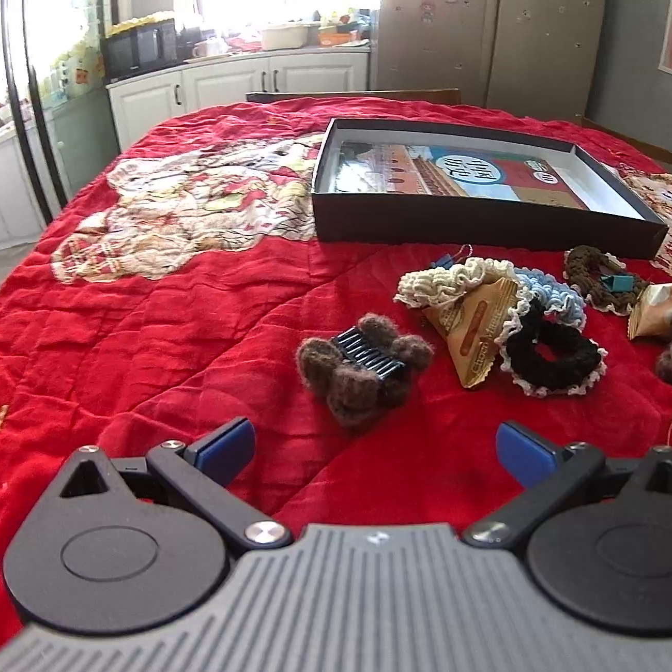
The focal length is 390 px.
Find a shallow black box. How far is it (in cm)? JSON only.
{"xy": [477, 228], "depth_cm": 28.0}
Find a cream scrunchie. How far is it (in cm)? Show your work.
Pixel: (451, 277)
Endpoints: (395, 296), (513, 267)
Size in the image = sqrt((513 - 395)^2 + (296 - 267)^2) = 122 px
Actual size ≈ 6.8 cm
Distance from the camera = focal length * actual size / size in the image = 390 * 6.8 / 122 = 21.7 cm
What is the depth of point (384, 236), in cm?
28.3
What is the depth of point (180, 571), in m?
0.046
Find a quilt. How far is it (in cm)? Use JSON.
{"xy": [151, 331], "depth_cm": 21.3}
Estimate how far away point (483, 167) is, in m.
0.397
